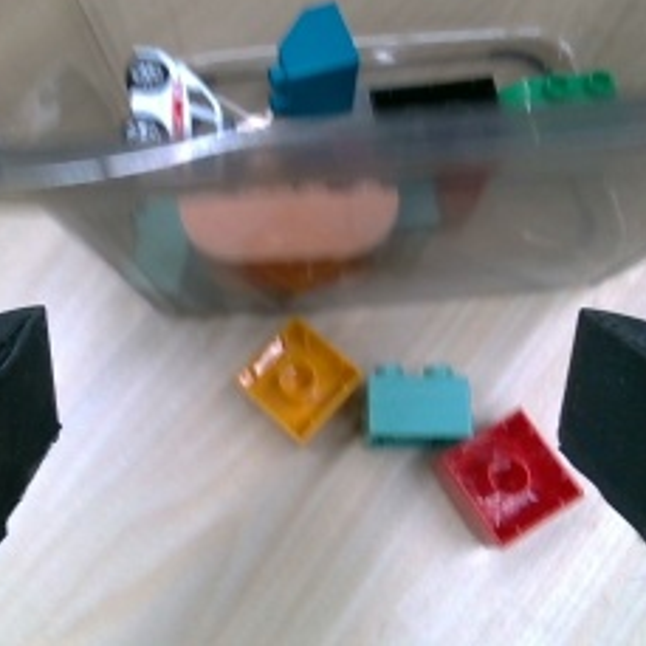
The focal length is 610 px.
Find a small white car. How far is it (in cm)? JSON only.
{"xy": [176, 114], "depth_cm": 22.6}
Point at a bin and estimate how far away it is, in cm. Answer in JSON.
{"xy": [359, 204], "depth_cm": 14.4}
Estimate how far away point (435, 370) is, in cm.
19.8
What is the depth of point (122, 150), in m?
0.116
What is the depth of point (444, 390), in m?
0.193
